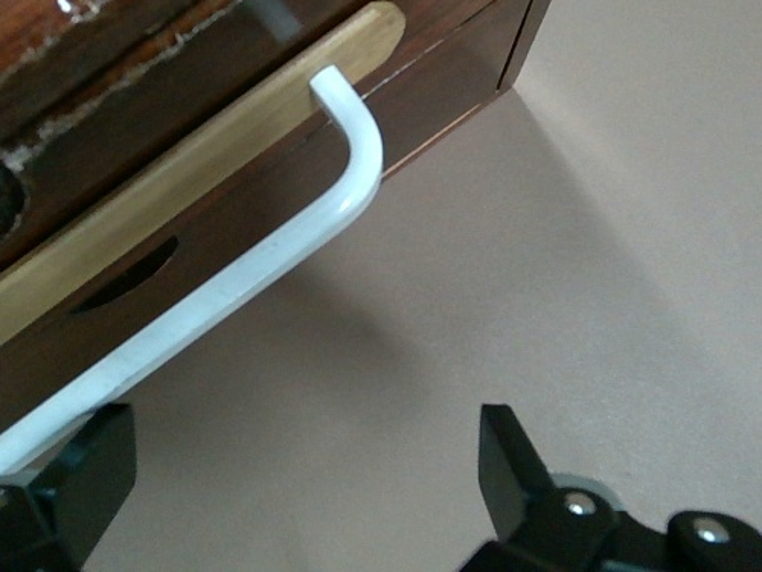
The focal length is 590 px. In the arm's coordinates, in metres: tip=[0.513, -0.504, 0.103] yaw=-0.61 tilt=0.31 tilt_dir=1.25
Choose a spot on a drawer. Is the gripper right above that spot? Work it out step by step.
Drawer: pixel (142, 214)
Going straight down, the gripper lands at: (344, 395)
Gap right in the image ~ -0.032 m
Gap up in the image ~ 0.057 m
Image right, in the arm's axes = (cos(yaw), sin(yaw)) = (cos(-0.61), sin(-0.61)) = (0.820, -0.573)
Image up, in the arm's axes = (-sin(yaw), cos(yaw)) = (0.573, 0.820)
Move = gap right * image right + gap up * image up = -0.032 * (0.820, -0.573) + 0.057 * (0.573, 0.820) = (0.006, 0.065) m
Goal = tip + move = (0.513, -0.504) + (0.006, 0.065) = (0.519, -0.439) m
Length of the move = sqrt(0.006**2 + 0.065**2) = 0.065 m
Lined up (within 0.02 m)? 0.065 >= 0.02, so no
